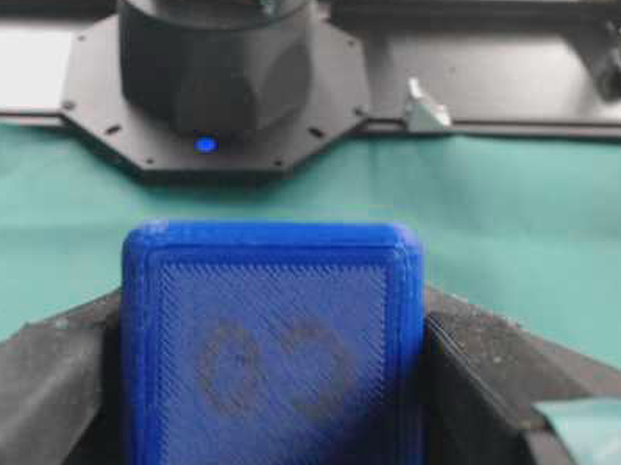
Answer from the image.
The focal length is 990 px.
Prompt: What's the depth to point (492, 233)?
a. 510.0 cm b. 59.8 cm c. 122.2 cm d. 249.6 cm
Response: b

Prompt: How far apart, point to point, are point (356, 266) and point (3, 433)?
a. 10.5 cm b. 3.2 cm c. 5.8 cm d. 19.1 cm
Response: c

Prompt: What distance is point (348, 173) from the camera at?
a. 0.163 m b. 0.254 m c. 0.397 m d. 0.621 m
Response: d

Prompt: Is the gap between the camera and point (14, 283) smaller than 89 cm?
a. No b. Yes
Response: b

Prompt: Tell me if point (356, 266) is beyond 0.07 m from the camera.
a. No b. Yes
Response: b

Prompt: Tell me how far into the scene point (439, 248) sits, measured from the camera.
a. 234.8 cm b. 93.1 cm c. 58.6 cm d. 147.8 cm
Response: c

